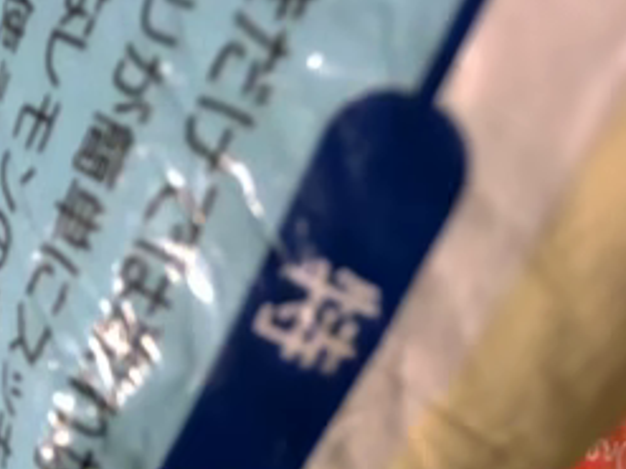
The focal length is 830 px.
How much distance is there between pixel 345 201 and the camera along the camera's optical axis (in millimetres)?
57

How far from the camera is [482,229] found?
2.29 inches

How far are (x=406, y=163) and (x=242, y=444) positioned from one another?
22 millimetres

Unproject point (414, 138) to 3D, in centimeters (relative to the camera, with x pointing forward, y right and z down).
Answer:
(5.7, 0.6, -0.6)

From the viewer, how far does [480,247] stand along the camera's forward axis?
0.058 metres

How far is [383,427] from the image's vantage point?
60 millimetres

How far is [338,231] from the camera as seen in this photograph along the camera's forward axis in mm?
57

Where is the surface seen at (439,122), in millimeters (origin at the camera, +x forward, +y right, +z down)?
(57, 8, -7)

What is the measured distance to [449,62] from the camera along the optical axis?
5.7 cm

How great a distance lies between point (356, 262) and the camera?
58mm

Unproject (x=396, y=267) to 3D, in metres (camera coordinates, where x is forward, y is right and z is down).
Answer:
(0.058, 0.005, 0.002)

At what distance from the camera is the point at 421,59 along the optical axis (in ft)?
0.186

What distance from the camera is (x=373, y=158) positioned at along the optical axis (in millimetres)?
57
